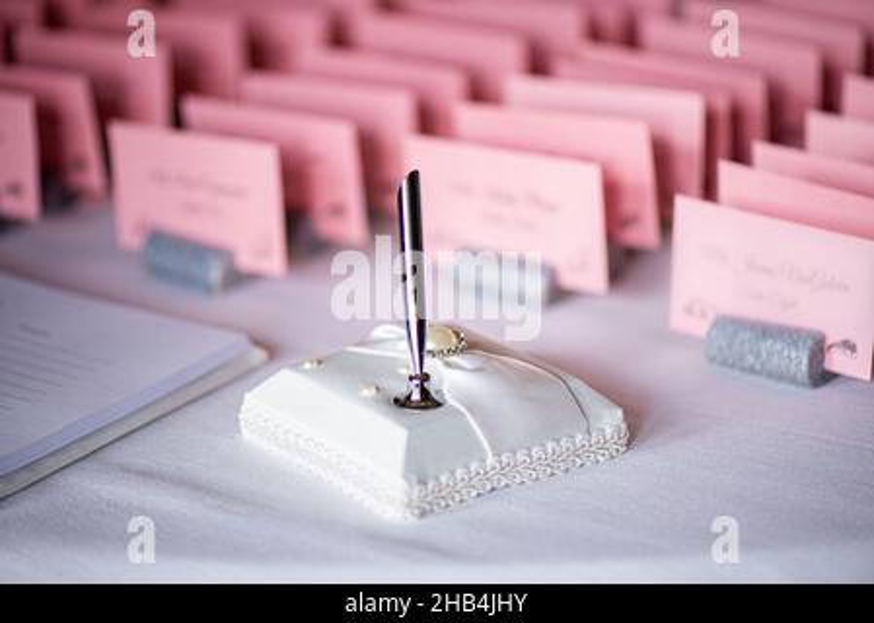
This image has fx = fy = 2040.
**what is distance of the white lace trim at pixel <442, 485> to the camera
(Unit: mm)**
871 mm.

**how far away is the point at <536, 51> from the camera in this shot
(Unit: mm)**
1284 mm.

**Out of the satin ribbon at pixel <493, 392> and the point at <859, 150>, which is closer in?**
The satin ribbon at pixel <493, 392>.

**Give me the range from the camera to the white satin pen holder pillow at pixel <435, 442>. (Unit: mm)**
871 mm.

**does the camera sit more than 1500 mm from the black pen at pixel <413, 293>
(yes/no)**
No.

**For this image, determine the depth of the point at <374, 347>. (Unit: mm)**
946 mm.

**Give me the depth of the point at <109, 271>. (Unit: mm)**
1168 mm.

